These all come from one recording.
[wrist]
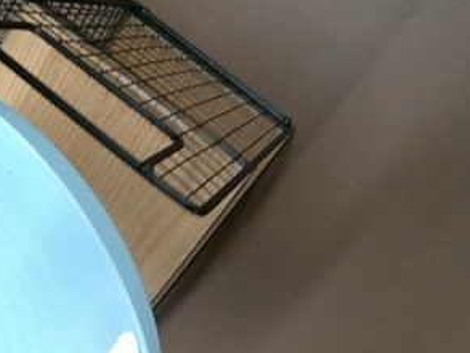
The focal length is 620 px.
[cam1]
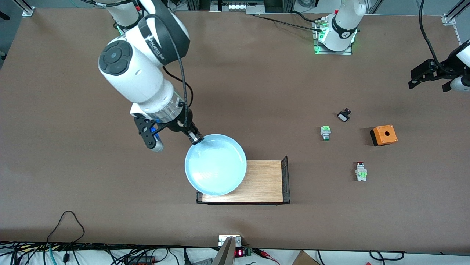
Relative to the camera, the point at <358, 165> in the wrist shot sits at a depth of 18.5in.
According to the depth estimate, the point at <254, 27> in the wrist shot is 18.3in from the camera.
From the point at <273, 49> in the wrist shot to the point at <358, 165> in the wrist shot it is 4.2in.
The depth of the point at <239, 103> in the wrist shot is 17.5in.
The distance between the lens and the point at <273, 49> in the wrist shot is 18.4in.
